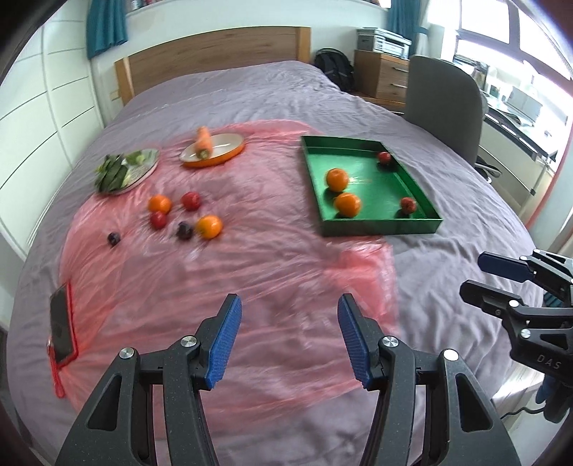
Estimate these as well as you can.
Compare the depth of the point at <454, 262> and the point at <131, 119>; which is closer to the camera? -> point at <454, 262>
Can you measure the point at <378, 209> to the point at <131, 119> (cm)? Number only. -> 126.0
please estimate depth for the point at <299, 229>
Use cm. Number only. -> 32.1
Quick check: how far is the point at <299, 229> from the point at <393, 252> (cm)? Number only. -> 14.4
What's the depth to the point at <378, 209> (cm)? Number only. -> 36.3
